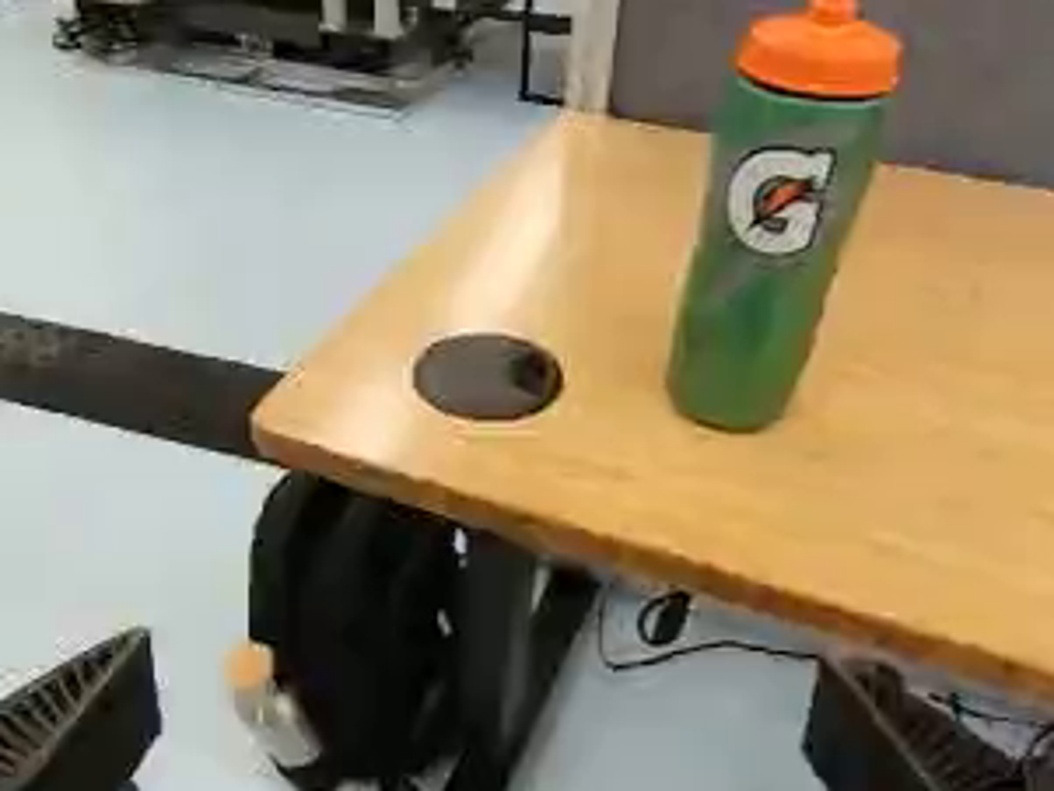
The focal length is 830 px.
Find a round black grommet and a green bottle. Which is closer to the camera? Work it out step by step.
Round black grommet: pixel (491, 379), depth ≈ 52.1 cm
Green bottle: pixel (803, 106), depth ≈ 36.6 cm
Depths: 36.6 < 52.1
Closer: green bottle
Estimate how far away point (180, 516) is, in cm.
142.8
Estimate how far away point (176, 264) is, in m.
2.056
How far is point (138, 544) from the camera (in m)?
1.377
